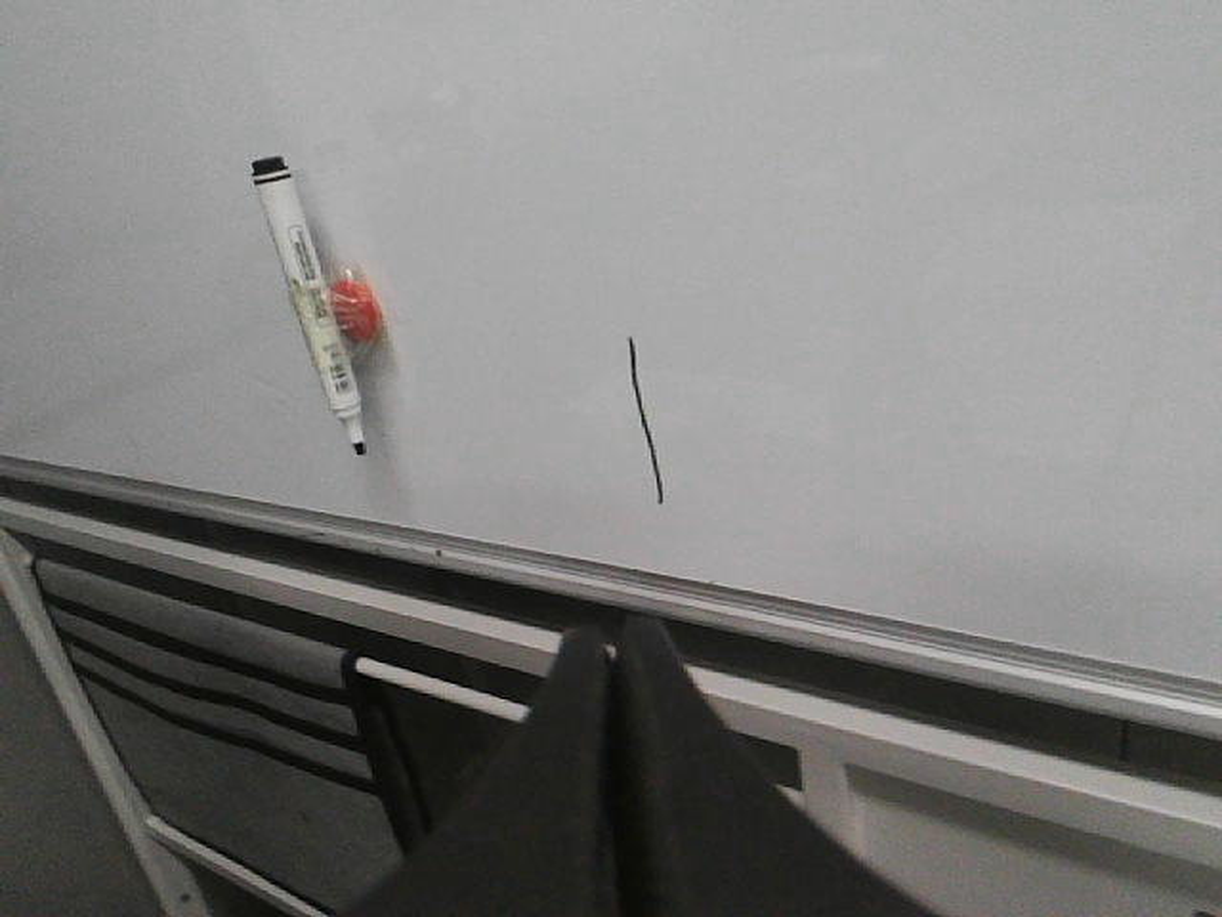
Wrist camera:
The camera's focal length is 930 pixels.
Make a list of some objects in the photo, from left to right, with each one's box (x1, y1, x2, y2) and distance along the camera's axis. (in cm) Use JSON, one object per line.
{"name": "gray fabric chair", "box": [36, 560, 414, 911], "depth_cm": 69.8}
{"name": "white marker", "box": [252, 157, 365, 455], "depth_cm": 38.6}
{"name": "red round object", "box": [330, 277, 380, 342], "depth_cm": 40.8}

